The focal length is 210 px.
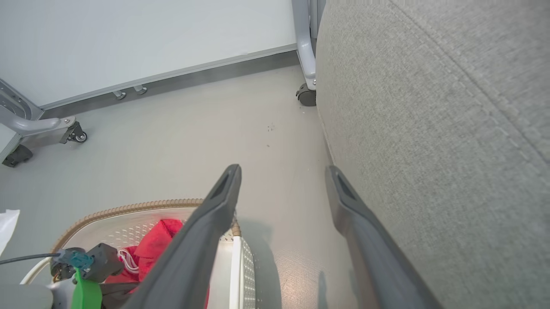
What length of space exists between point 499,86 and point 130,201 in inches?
24.89

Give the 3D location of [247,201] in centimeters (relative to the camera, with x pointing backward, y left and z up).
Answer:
(-44.7, 5.7, -10.1)

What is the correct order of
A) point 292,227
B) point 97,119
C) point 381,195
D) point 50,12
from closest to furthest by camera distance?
point 381,195 < point 292,227 < point 50,12 < point 97,119

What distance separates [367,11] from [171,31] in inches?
22.15

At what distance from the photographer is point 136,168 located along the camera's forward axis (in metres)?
0.560

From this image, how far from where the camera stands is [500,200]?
8.7 cm

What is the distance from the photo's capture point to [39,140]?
726 mm

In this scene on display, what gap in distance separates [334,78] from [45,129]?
0.867 m

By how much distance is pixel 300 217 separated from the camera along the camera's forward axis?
1.336 feet

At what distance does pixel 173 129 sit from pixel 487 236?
2.178ft

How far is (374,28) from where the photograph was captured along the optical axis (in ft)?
0.572

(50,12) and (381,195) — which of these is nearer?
(381,195)

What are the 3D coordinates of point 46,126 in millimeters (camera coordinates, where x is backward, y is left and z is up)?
(-617, 704, 84)

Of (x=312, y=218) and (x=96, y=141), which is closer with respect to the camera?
(x=312, y=218)

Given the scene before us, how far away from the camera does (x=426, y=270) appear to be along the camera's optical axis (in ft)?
0.394

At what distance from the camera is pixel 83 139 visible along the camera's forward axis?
0.661 m

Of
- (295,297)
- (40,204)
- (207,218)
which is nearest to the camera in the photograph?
(207,218)

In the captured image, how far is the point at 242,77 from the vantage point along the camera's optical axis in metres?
0.696

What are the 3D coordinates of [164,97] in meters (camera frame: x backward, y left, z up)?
(-0.720, 0.377, 0.194)

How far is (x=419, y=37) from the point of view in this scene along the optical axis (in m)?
0.137

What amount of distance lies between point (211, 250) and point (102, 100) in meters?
0.987

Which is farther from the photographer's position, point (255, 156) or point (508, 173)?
point (255, 156)

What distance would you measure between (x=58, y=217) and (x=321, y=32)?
29.45 inches
